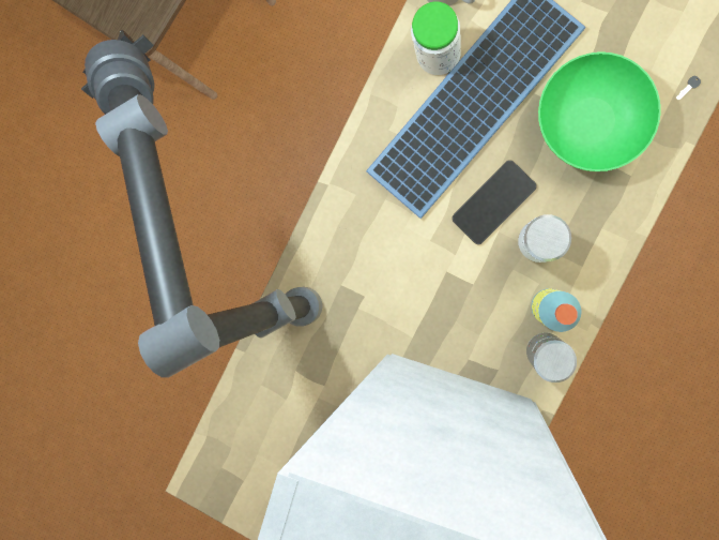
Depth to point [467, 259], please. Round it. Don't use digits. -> One hundred five centimetres
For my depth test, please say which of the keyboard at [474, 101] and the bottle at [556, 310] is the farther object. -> The keyboard
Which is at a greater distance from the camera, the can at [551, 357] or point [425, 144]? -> Point [425, 144]
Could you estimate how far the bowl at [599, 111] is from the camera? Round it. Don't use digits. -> One hundred one centimetres
